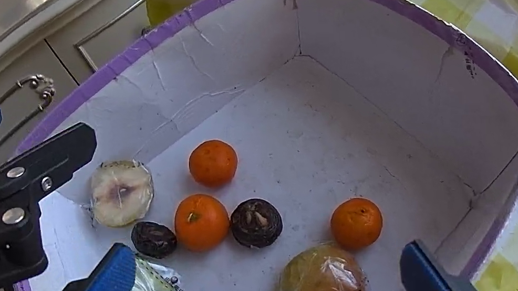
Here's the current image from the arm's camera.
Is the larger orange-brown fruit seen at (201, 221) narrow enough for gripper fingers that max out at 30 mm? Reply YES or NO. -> NO
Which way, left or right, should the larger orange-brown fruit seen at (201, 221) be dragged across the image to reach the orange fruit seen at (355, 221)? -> right
